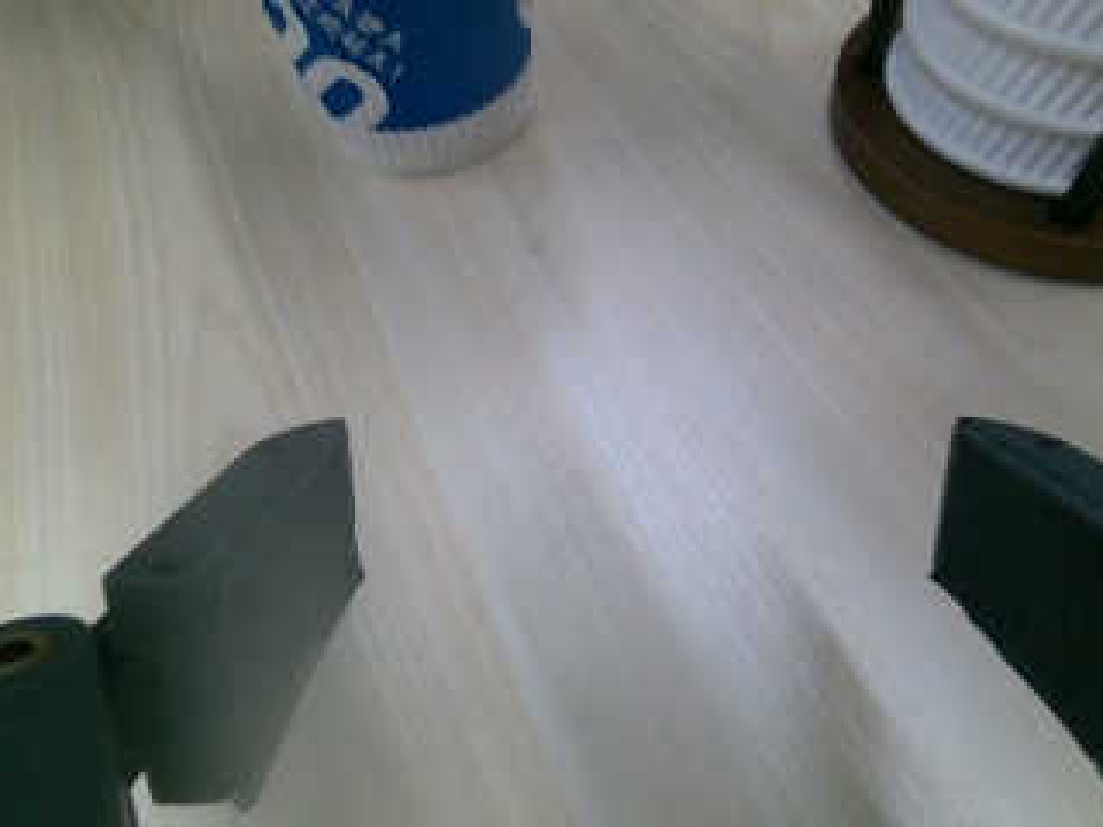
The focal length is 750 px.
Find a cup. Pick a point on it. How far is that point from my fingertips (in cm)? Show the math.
Where the fingertips would meet: pixel (636, 456), depth ≈ 11.2 cm
Cup: pixel (408, 63), depth ≈ 17.3 cm
Ahead = object depth - fingertip depth = 17.3 - 11.2 = 6.1 cm
Right of the fingertips ≈ -4.8 cm
Down from the fingertips ≈ -8.8 cm
Total distance = sqrt(ahead^2 + right^2 + down^2) = sqrt(6.1^2 + (-4.8)^2 + (-8.8)^2) = 11.7 cm
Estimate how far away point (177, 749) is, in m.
0.07
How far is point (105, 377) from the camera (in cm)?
17.4
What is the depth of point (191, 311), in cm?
18.2
